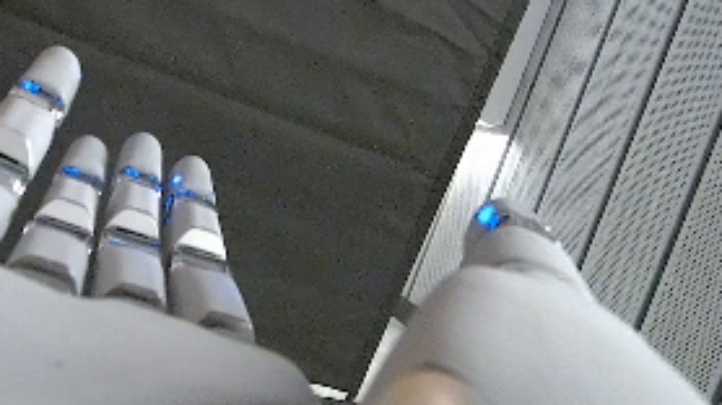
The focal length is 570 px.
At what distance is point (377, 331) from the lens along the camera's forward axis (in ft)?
3.601

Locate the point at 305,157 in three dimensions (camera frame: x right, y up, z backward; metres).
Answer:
(-0.093, 0.067, -0.902)

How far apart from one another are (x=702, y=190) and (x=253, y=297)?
1.123m

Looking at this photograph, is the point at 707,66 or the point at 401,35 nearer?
the point at 401,35

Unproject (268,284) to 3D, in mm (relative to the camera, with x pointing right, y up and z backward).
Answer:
(-156, -123, -939)

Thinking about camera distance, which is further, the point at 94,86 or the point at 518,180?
the point at 518,180

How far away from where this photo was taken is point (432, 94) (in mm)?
993

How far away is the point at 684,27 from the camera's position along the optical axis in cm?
166.3

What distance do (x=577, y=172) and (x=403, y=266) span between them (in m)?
0.915

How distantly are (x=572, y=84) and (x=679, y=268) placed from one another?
2.030ft

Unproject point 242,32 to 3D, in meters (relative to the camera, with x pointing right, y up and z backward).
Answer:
(-0.169, 0.223, -0.786)

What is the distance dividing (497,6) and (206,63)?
1.667 feet

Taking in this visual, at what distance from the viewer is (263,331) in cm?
96.2

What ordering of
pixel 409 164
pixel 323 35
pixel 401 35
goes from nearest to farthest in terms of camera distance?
1. pixel 323 35
2. pixel 401 35
3. pixel 409 164

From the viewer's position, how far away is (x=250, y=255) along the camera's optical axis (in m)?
0.901

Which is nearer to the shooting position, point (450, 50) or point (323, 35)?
point (323, 35)

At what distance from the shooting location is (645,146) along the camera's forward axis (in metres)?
1.660

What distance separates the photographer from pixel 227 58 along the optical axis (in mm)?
783

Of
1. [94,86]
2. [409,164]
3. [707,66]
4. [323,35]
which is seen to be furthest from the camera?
[707,66]

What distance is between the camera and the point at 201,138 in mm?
796

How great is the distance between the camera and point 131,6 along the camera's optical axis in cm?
68.9

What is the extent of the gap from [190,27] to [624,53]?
142.8 centimetres

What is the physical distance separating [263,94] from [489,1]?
0.416 metres
